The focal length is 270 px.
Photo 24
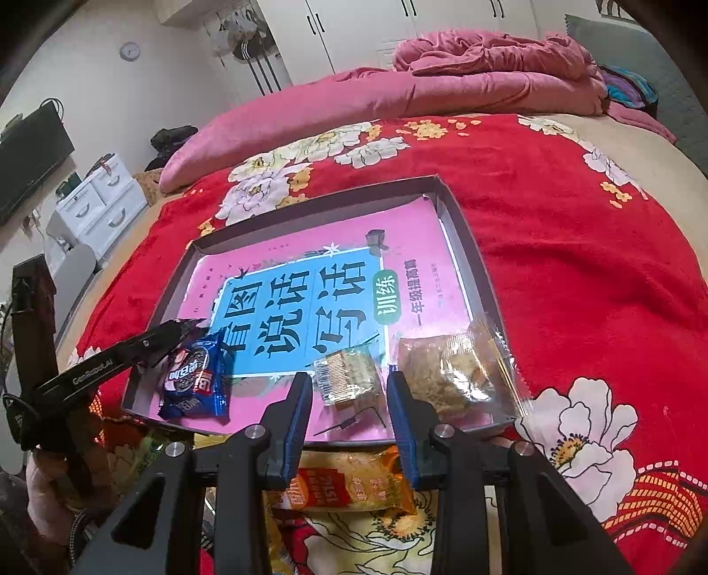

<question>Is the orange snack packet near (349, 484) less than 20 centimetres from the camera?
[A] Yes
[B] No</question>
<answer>A</answer>
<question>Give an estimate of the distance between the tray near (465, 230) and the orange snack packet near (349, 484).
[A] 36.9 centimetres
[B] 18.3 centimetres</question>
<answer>B</answer>
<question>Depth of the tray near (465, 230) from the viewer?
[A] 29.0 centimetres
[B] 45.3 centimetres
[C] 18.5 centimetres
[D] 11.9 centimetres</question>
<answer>C</answer>
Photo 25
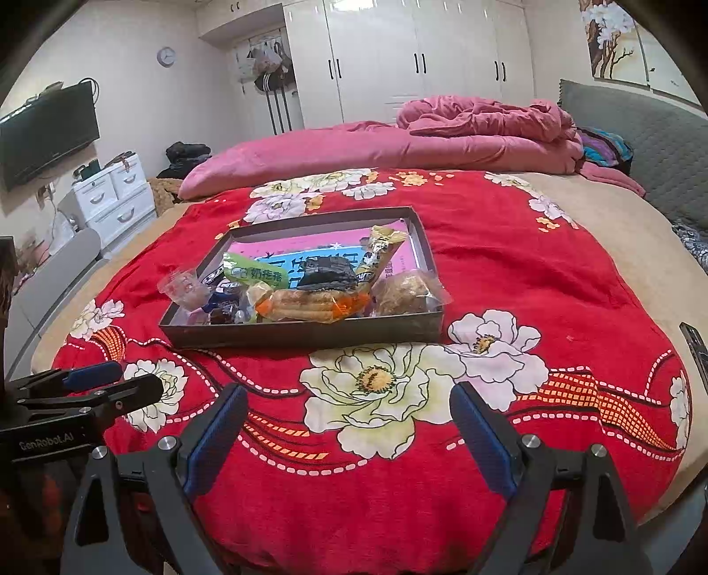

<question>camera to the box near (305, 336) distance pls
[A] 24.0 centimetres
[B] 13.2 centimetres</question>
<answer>A</answer>
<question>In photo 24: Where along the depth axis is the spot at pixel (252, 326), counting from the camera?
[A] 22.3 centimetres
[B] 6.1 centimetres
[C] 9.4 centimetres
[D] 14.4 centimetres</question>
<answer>A</answer>
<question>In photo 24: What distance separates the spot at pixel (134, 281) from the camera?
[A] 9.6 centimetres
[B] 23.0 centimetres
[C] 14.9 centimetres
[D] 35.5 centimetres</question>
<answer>D</answer>
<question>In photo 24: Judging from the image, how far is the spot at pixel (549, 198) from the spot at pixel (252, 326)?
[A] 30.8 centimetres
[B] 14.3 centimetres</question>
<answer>A</answer>
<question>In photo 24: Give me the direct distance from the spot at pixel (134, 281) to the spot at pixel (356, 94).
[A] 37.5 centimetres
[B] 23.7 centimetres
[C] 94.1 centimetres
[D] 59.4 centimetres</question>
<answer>D</answer>
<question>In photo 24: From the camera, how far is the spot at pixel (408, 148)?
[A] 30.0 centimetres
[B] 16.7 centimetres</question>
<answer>A</answer>
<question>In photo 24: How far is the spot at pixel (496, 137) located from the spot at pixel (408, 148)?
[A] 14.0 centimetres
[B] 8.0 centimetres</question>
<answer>A</answer>
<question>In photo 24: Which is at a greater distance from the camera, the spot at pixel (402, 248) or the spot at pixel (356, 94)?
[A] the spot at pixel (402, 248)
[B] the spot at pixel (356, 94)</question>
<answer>B</answer>
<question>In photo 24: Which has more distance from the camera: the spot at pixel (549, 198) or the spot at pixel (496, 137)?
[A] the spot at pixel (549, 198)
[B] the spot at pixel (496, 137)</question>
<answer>B</answer>
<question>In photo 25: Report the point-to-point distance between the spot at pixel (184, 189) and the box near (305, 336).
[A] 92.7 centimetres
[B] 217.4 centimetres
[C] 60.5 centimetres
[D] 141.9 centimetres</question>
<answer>A</answer>
